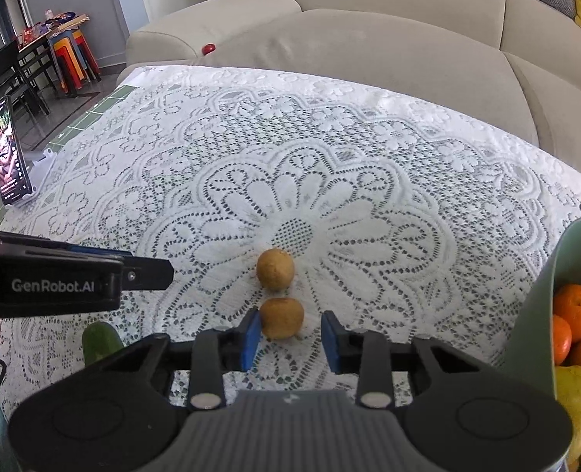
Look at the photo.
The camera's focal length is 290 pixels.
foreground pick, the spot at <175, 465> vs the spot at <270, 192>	The spot at <175, 465>
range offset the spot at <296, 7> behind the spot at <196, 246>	24 in
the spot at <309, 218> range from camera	9 in
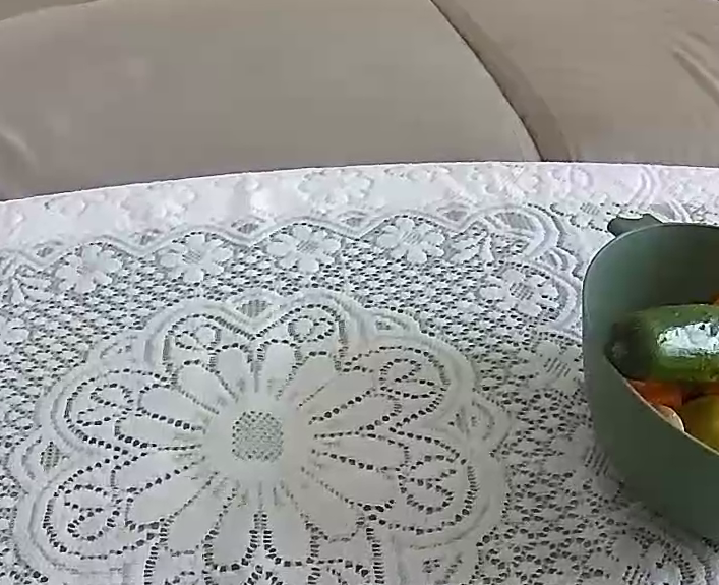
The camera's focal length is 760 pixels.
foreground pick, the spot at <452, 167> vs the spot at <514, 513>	The spot at <514, 513>
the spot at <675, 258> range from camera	16 in
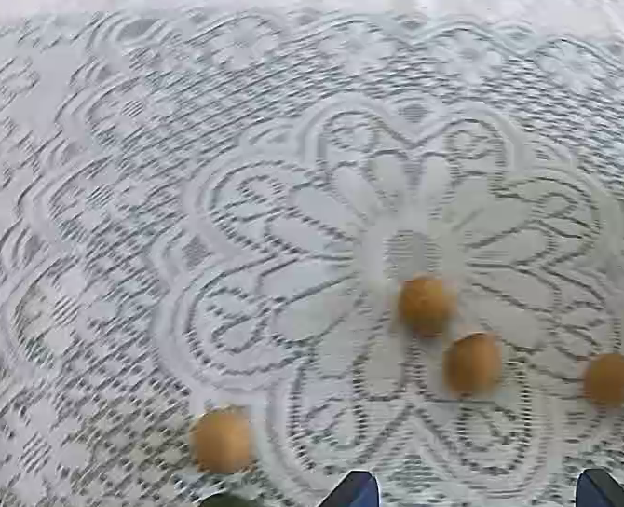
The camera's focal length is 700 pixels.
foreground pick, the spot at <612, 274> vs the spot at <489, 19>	The spot at <612, 274>
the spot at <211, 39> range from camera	18 in
